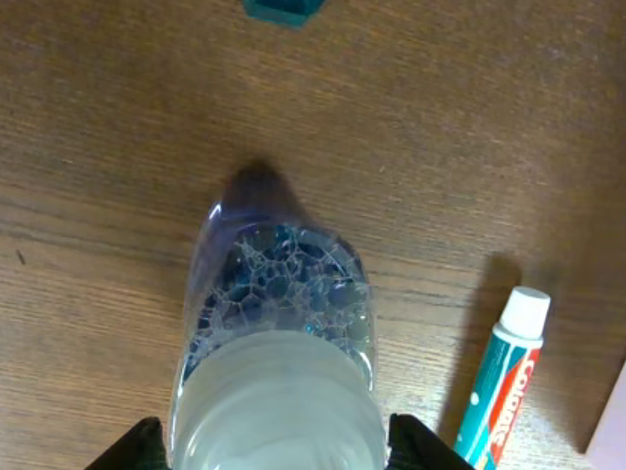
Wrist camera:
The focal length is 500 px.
The remaining forward travel before the fingers are even with the toothpaste cap is 117 millimeters.
The lateral move that lines the hand up with the toothpaste cap is 109 millimeters to the right.
